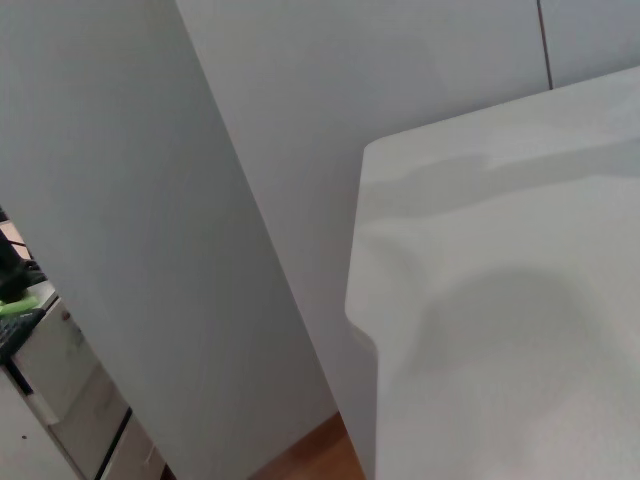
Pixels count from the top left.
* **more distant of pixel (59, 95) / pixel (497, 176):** pixel (59, 95)
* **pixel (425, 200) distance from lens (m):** 0.526
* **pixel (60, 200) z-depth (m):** 0.874
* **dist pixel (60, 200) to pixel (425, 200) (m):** 0.583
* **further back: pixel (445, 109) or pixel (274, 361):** pixel (274, 361)
